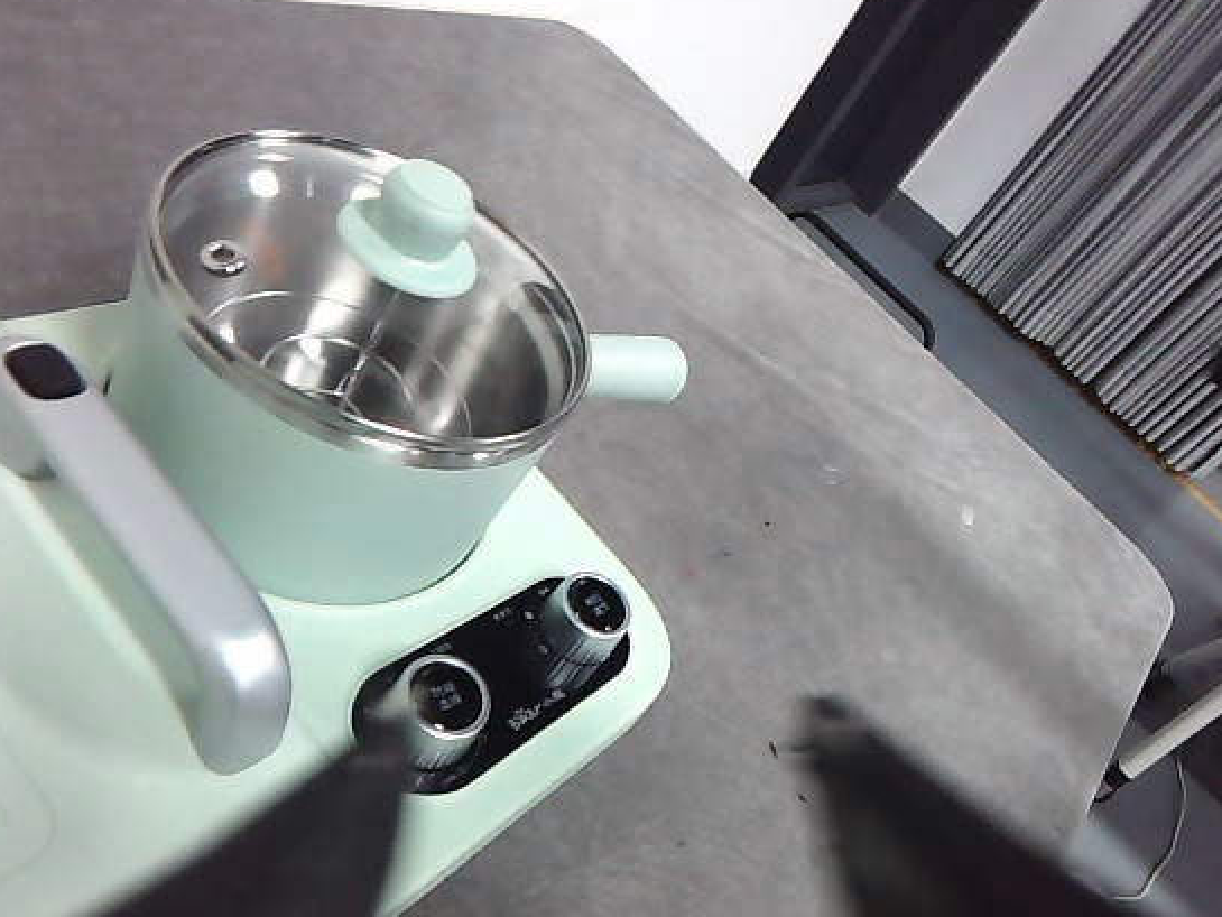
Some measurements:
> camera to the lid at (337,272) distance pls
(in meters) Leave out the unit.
0.359
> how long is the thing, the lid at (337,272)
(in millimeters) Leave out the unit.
152
